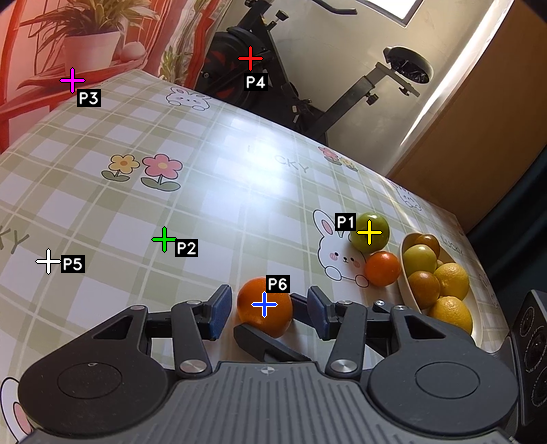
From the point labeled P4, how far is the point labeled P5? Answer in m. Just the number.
1.041
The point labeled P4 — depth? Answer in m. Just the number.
0.872
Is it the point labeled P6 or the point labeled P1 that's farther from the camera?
point labeled P1
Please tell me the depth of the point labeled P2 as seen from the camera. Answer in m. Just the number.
0.177
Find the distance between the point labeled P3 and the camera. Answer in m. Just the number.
0.311
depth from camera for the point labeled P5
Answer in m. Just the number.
0.121
